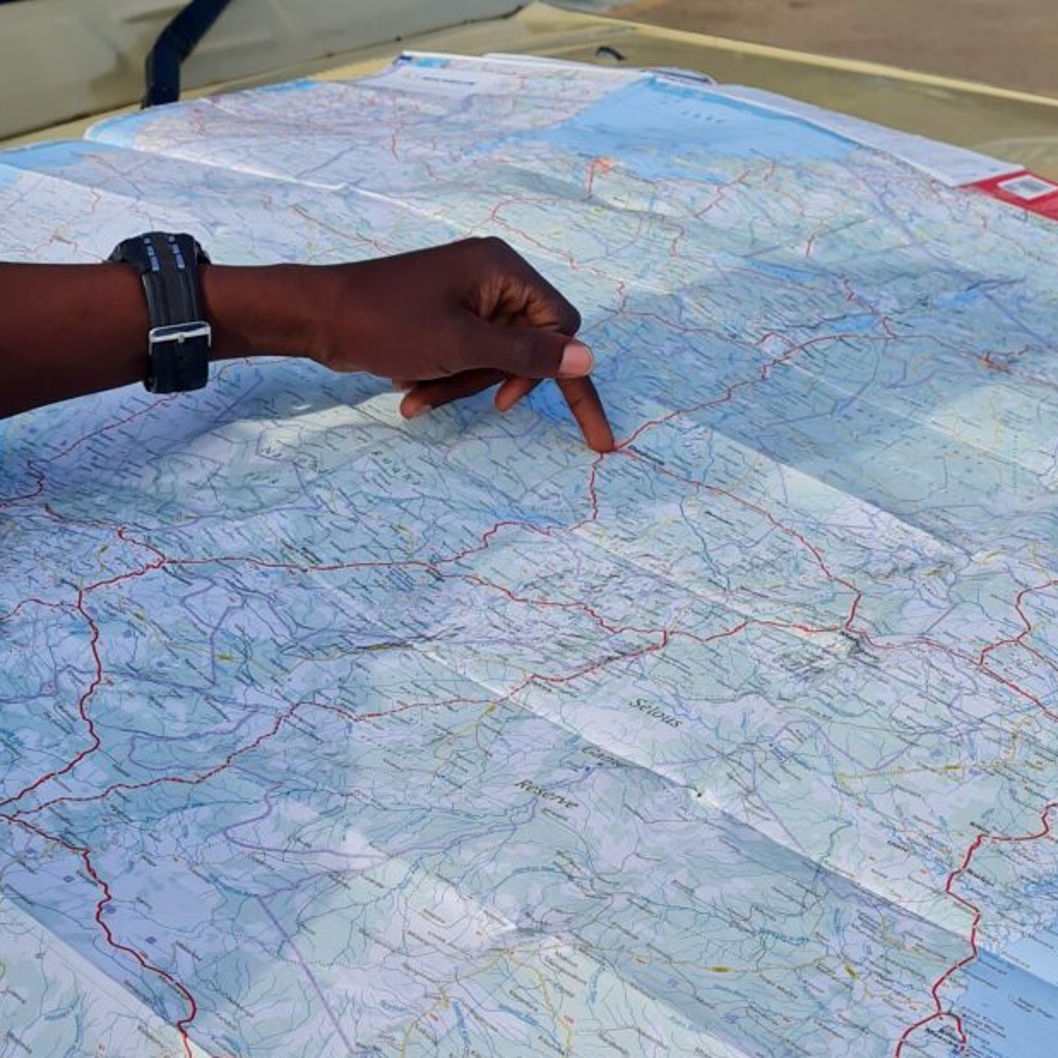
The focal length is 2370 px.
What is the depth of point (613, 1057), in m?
0.762
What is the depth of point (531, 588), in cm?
93.8
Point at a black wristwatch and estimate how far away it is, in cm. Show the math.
Location: (172, 307)
Edge pixels: (156, 231), (187, 389)
Apparent span = √((187 − 156)² + (389 − 231)²) = 161 px
Actual span ≈ 6.8 cm
Distance = focal length × actual span ÷ apparent span = 2370 × 6.8 ÷ 161 = 100.1 cm
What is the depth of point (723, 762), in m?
0.858
